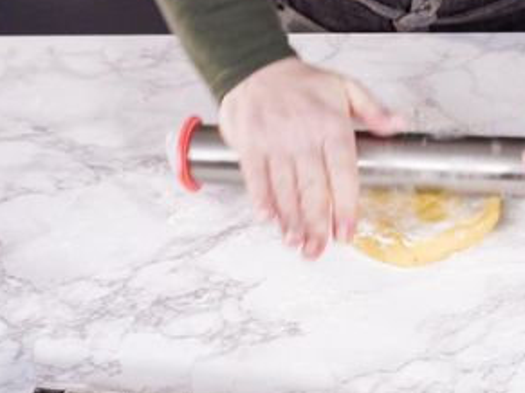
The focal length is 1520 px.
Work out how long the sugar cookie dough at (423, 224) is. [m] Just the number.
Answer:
0.12
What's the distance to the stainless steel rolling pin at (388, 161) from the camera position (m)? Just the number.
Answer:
1.21
